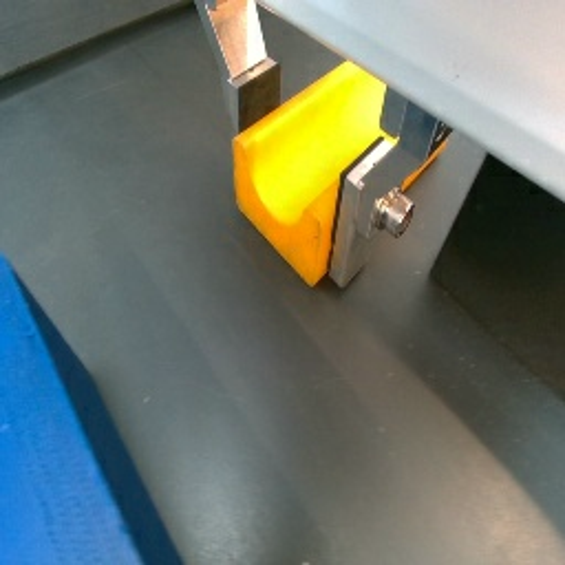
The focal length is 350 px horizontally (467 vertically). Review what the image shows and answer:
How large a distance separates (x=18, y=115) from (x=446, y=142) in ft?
0.754

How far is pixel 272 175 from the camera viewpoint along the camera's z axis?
0.475ft

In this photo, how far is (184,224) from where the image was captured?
0.501ft

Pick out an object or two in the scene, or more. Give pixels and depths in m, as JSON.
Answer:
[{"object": "blue board", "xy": [56, 442], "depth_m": 0.061}]

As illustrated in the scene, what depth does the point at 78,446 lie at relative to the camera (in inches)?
2.41

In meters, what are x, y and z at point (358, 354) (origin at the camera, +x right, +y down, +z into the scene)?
(0.030, 0.019, 0.127)

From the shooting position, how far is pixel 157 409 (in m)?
0.115

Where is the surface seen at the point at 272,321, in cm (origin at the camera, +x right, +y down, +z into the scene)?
(-0.1, 1.0, 13.2)

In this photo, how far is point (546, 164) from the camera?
0.191ft

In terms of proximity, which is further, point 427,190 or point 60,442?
point 427,190

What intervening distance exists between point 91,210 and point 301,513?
0.129 meters

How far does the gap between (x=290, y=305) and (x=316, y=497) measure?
0.053m

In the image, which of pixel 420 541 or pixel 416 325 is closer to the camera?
pixel 420 541

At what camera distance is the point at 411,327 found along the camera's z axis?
0.133m

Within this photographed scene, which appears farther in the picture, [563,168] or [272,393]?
[272,393]

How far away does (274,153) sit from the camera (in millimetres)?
145

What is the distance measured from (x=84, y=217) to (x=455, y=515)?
0.544ft

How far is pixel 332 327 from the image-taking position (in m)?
0.132
